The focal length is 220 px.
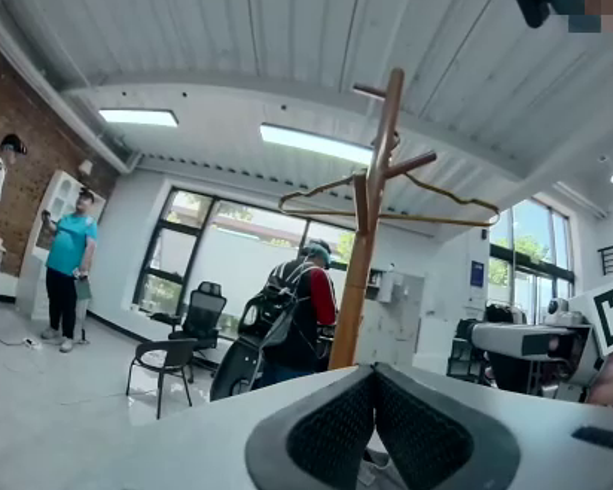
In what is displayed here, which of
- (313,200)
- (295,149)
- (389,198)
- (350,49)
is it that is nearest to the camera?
(350,49)

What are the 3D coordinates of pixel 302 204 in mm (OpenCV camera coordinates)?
(-68, -636, 3593)

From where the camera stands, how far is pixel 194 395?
80.06 inches

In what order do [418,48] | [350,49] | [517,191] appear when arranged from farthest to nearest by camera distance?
[517,191] → [350,49] → [418,48]

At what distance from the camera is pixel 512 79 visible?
0.969 meters

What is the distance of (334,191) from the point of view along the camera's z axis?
11.281 ft

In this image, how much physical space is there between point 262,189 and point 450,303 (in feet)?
11.794

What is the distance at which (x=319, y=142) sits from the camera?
1886mm

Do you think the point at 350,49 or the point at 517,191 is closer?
the point at 350,49

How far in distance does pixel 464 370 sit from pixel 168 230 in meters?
5.641

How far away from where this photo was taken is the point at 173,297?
3.624m

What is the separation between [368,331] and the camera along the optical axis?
2.609 metres

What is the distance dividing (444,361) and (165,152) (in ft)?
17.728

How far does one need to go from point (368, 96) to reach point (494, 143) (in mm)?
1281

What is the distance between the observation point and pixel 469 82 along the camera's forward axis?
118.3 cm

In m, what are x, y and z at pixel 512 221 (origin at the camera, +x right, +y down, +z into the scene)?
(4.547, -0.603, 3.689)

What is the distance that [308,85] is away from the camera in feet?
5.720

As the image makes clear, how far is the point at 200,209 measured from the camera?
13.190 feet

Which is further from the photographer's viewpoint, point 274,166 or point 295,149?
point 274,166

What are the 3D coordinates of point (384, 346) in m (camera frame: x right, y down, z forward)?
(0.938, 1.287, 2.543)

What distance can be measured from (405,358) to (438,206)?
2.220 meters

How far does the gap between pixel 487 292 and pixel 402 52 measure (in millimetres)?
3951
